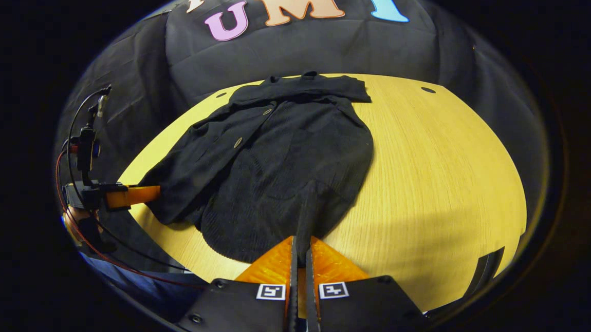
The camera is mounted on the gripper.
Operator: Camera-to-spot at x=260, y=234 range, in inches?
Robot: ~6.0 inches
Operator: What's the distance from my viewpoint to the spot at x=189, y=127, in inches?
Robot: ~12.4 inches
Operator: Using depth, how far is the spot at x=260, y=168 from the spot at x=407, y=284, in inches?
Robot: ~8.6 inches
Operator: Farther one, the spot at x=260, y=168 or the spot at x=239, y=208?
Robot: The spot at x=260, y=168
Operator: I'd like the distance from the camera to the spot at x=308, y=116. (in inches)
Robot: ~10.7 inches
